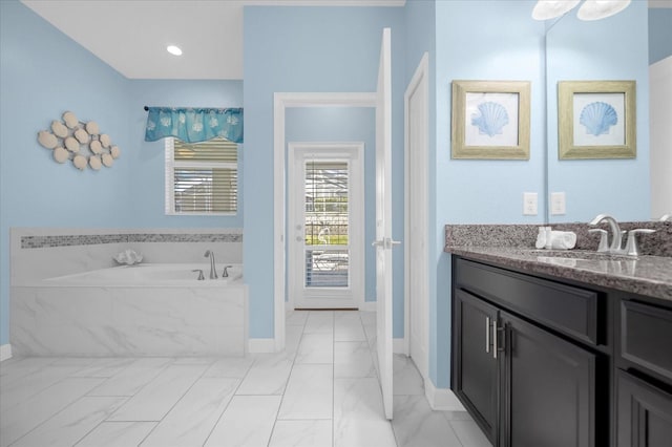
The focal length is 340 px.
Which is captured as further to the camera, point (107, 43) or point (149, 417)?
point (107, 43)

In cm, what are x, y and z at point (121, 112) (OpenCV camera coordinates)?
(-251, -129, 399)

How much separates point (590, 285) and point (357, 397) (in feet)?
4.97

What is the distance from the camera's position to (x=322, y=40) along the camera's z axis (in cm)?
280

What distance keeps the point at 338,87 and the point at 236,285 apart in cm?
181

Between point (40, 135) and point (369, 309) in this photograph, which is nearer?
point (40, 135)

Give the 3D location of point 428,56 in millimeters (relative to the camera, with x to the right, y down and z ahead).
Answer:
(542, -977, 1993)

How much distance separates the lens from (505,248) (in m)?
1.74

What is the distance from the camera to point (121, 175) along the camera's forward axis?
398 cm

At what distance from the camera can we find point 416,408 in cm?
188

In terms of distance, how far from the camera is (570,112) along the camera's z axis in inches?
67.5

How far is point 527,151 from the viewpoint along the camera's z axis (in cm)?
183

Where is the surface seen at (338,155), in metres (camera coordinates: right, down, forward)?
(0.03, -0.83, 4.18)

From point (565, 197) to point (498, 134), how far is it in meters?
0.47

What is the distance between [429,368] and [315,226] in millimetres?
2546

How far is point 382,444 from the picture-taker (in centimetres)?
157

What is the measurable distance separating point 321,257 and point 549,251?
9.81ft

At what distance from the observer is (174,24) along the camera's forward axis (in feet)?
9.99

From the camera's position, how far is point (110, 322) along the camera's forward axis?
2.64 m

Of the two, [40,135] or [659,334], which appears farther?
[40,135]

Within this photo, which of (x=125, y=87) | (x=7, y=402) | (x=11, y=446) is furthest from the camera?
(x=125, y=87)

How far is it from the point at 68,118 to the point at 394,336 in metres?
3.60

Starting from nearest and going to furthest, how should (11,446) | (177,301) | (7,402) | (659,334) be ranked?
(659,334) < (11,446) < (7,402) < (177,301)
